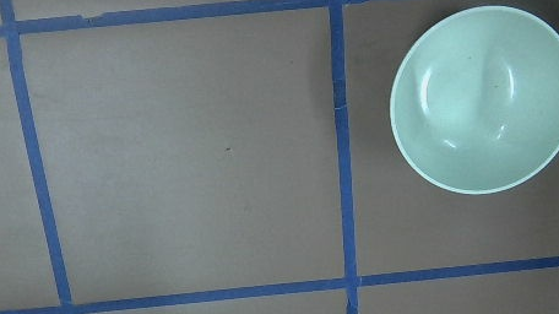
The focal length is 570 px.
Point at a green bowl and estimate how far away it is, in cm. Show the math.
Location: (484, 92)
Opposite edges: (484, 6), (484, 193)
Span in the image = 193 − 6 = 187 px
Real span ≈ 13.5 cm
Distance = focal length × real span / span in the image = 570 × 13.5 / 187 = 41.1 cm
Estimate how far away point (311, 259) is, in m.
0.490
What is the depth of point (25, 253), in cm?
47.7
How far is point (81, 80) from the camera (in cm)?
44.0
